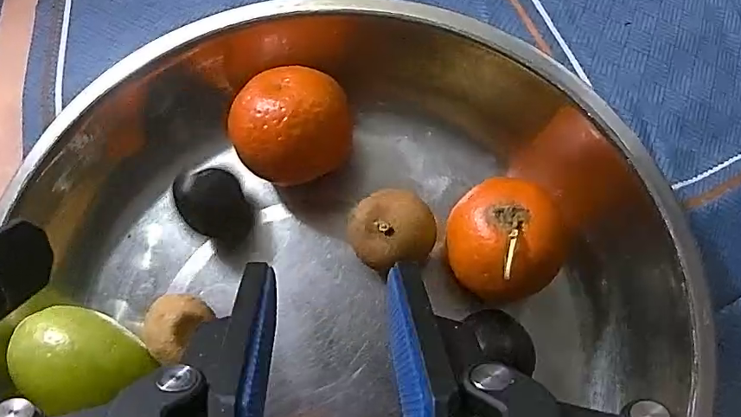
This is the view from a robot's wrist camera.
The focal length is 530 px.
Question: A tight bounding box around the dark round fruit at [210, 202] must grow to also include the small brown fruit at [393, 228]. Which side edge has to be pushed outward, the left or right one?
Answer: Right

Question: If the image were spun half a turn in its own plane, would the dark round fruit at [210, 202] lie to the right or left of the small brown fruit at [393, 228]?
Answer: Right

